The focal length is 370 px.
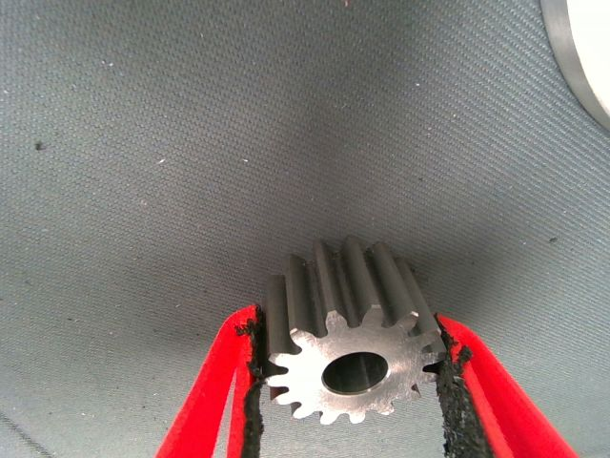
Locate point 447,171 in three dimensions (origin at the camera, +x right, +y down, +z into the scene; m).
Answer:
(0.032, -0.014, 0.086)

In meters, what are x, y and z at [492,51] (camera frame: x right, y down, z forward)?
(0.036, -0.036, 0.073)

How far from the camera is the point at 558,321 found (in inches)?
4.87

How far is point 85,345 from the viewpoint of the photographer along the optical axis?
10.3 centimetres

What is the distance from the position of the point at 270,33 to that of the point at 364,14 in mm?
17

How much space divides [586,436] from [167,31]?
0.23m

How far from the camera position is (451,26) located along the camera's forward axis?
0.227 ft

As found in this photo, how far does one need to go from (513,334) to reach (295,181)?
0.10 m

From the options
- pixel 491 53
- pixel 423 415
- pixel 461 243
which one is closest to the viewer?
pixel 491 53

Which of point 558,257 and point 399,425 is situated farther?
point 399,425

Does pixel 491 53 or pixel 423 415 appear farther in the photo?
pixel 423 415

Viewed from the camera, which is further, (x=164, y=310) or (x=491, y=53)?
(x=164, y=310)

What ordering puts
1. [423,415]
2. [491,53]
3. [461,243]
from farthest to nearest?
[423,415] > [461,243] > [491,53]

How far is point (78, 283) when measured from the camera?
0.299 ft

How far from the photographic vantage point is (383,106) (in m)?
0.08

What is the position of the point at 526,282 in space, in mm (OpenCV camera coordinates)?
(65, 15, 111)

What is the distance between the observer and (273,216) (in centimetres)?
8.7

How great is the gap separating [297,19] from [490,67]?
4.0 centimetres

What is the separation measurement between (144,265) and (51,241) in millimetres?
20

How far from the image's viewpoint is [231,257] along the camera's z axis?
0.09 m

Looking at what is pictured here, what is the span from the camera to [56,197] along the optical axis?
0.08 meters

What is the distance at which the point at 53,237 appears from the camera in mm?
83
